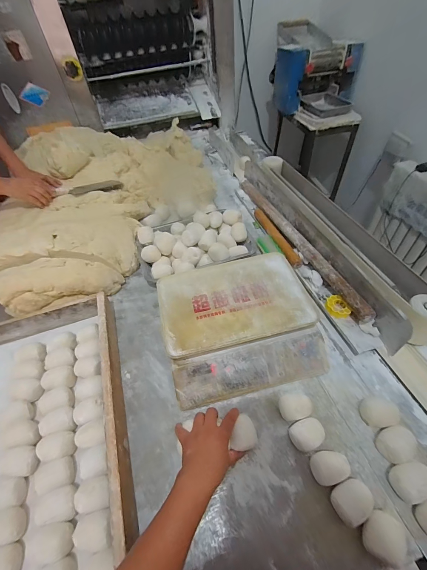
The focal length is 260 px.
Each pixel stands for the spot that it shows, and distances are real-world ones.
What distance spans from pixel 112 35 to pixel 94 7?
11.0 cm

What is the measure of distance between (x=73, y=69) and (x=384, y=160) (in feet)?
5.29

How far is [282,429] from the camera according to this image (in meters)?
0.50

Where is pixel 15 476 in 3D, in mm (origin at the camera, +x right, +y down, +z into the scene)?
(-357, 346, 457)

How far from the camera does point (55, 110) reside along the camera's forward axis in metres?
1.33

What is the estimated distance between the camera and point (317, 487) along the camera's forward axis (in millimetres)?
432

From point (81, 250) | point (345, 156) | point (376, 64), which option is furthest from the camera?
point (345, 156)

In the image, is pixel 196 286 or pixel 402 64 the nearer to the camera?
pixel 196 286

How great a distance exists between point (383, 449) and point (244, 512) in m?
0.27

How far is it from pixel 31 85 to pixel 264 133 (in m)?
1.54

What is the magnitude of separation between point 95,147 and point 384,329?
1366 millimetres

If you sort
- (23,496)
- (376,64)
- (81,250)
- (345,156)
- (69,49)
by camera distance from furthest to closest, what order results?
(345,156)
(376,64)
(69,49)
(81,250)
(23,496)

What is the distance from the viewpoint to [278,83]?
1616 mm

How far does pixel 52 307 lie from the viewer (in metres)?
0.65

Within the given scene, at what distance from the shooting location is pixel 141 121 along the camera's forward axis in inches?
59.87

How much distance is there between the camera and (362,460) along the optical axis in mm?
455

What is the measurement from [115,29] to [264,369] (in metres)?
1.74

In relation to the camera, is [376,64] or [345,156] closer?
[376,64]

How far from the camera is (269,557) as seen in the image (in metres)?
0.38

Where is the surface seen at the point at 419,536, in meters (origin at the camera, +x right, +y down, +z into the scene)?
(0.318, 0.388, 0.385)

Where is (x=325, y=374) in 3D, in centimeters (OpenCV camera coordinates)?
(24.7, 19.8, 56.7)

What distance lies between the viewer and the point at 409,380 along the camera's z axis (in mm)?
538

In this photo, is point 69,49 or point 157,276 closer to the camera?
point 157,276
